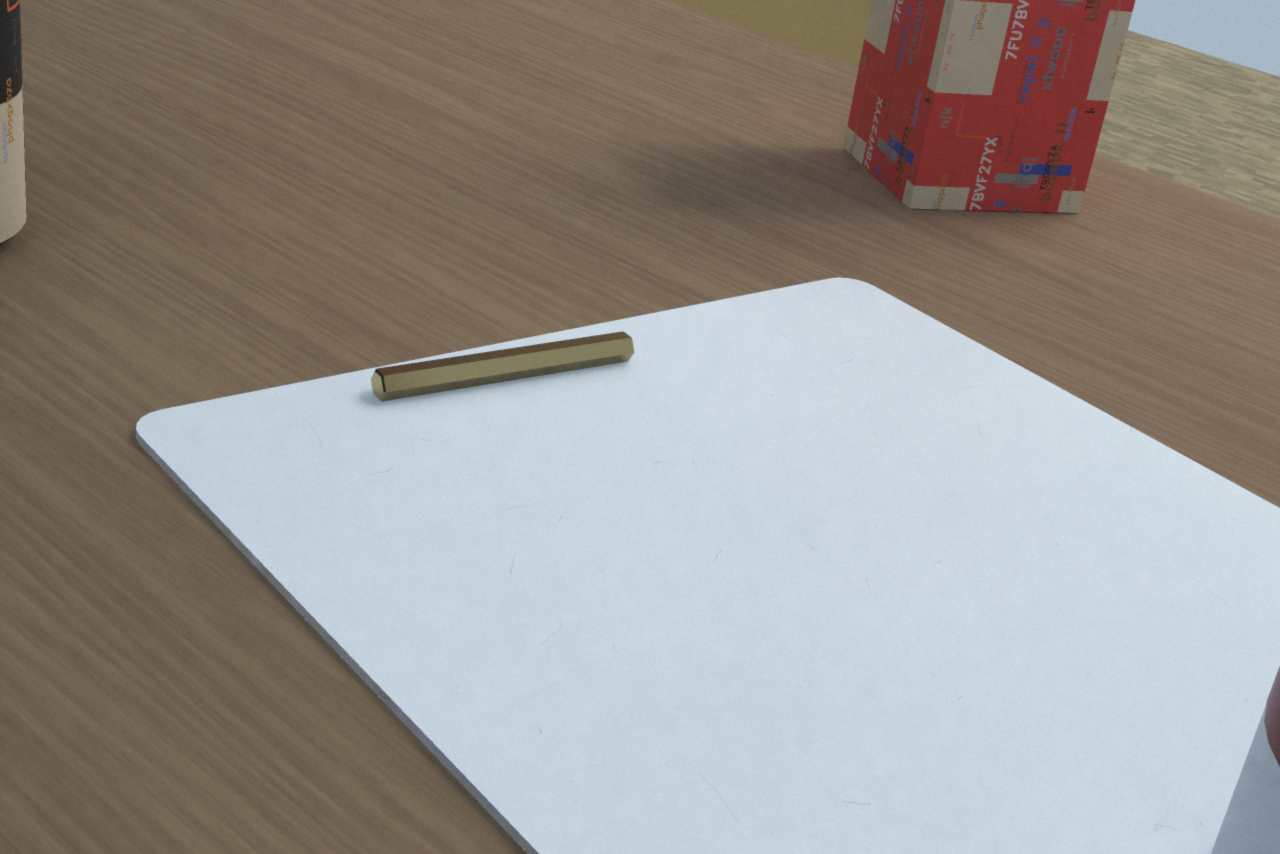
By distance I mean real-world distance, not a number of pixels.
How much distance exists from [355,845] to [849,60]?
52.61 inches

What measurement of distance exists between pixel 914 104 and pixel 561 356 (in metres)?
0.231

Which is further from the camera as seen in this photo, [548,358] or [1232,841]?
[548,358]

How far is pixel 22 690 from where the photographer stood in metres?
0.334

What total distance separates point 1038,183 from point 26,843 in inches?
18.66

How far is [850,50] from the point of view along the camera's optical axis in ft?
5.107

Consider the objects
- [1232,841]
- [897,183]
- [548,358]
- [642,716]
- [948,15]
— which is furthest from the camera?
[897,183]

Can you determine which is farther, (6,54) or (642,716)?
(6,54)

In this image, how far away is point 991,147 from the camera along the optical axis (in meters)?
0.648

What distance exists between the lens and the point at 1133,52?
4862mm

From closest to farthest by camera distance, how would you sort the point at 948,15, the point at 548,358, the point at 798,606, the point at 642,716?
the point at 642,716, the point at 798,606, the point at 548,358, the point at 948,15

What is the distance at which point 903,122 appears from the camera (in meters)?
0.655

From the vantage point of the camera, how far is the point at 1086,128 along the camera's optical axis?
2.150ft

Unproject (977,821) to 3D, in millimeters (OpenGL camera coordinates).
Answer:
(65, -76, -334)

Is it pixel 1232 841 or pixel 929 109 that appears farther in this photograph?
pixel 929 109

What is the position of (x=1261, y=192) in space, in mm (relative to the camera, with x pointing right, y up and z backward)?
(1374, 518, -3844)

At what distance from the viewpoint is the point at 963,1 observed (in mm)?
616

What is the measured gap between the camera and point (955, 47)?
0.624 meters

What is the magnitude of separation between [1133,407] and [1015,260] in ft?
0.371

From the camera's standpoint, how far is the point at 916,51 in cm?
64.4

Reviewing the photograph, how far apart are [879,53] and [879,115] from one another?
0.94 inches

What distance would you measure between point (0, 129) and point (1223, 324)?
0.394 m

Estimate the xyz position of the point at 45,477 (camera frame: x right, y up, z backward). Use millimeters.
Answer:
(-138, -12, -403)
